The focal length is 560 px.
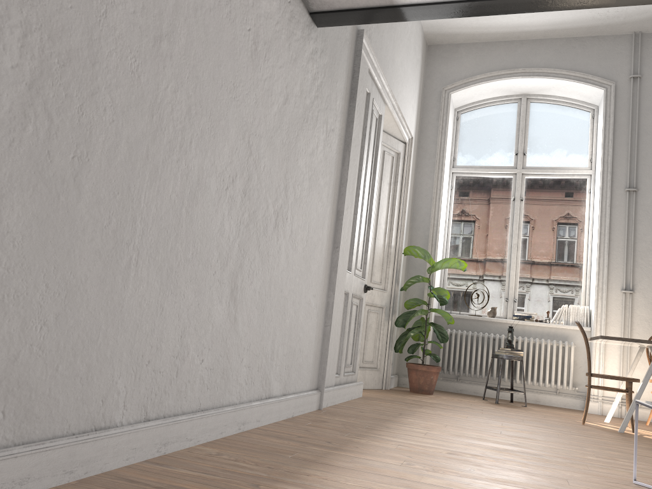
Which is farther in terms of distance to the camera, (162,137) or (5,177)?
(162,137)

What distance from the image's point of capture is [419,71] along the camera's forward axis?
708 cm

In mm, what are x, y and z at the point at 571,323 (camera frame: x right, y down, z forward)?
(2865, 861, 6591)

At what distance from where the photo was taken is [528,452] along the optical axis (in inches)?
128

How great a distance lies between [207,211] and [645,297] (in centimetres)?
550

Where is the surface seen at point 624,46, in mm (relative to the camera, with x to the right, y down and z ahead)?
(3546, -2411, 6698)

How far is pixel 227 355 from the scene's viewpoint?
2.74 meters

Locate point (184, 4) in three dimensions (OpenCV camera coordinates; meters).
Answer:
(-0.56, -0.97, 2.23)

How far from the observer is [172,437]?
89.9 inches

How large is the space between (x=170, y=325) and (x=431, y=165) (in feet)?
17.9

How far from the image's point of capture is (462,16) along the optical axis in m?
3.29

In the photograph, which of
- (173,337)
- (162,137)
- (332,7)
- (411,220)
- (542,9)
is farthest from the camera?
(411,220)

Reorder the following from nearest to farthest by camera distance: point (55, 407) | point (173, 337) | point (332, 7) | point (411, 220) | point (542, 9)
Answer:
point (55, 407)
point (173, 337)
point (542, 9)
point (332, 7)
point (411, 220)

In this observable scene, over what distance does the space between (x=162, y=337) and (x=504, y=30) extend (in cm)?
628

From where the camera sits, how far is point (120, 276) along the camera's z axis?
6.45 ft

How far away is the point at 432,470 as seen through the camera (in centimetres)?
249

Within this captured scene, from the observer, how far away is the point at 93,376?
6.12 feet

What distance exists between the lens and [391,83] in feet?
18.5

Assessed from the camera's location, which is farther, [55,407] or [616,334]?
[616,334]

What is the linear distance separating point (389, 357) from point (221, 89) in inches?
172

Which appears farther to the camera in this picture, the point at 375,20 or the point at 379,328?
the point at 379,328

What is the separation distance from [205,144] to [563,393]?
18.3 feet

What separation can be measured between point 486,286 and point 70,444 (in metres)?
5.91
